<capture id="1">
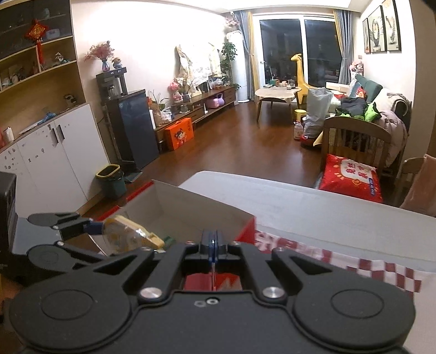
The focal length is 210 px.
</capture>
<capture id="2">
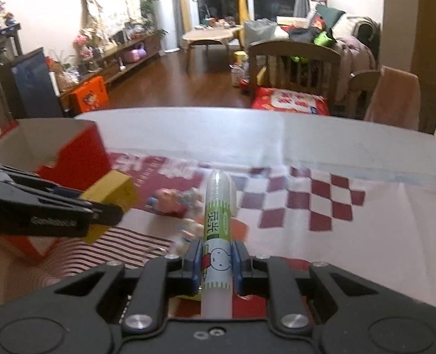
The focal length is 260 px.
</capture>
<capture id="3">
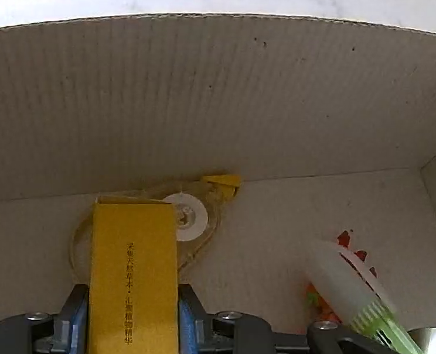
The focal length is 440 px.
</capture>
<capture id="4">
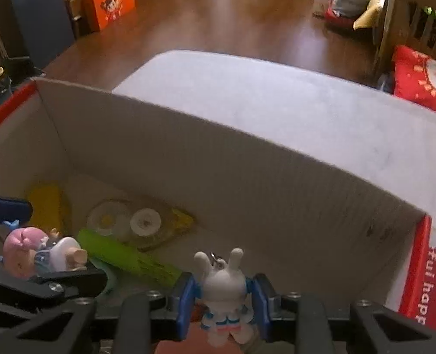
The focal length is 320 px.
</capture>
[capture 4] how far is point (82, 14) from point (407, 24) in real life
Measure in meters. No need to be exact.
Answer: 2.1 m.
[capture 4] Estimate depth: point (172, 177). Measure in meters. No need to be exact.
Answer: 0.2 m.
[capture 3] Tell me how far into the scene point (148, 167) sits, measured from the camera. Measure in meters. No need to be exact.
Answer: 0.2 m.
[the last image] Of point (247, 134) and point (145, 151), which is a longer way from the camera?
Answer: Point (145, 151).
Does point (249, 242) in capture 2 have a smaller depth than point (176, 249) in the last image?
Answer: No.
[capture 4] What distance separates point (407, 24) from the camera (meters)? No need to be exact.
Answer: 1.2 m.
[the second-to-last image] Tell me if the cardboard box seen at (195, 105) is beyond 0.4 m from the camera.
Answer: No.
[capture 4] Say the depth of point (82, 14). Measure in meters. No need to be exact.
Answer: 2.0 m.
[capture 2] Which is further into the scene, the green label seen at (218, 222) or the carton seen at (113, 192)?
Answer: The carton.
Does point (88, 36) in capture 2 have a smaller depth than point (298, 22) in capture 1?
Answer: Yes.
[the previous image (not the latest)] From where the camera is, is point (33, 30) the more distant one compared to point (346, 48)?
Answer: No.
